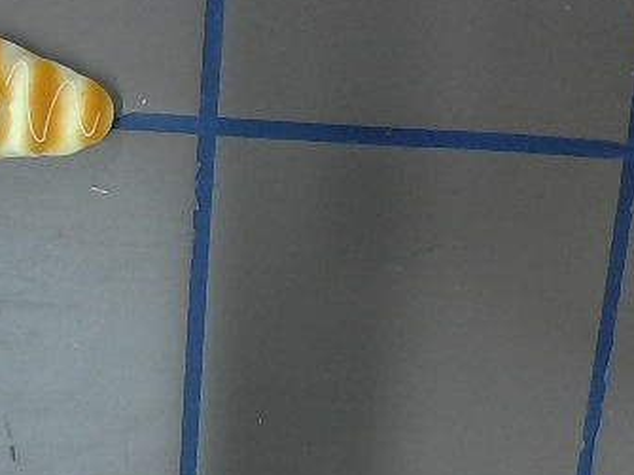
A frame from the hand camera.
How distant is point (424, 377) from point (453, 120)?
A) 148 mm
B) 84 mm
A) 148 mm
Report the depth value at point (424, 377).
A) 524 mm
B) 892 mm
A) 524 mm
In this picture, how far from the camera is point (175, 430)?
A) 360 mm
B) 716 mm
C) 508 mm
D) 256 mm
C) 508 mm
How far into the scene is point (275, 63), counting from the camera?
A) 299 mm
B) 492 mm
B) 492 mm
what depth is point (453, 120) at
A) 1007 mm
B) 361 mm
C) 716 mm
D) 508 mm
D) 508 mm
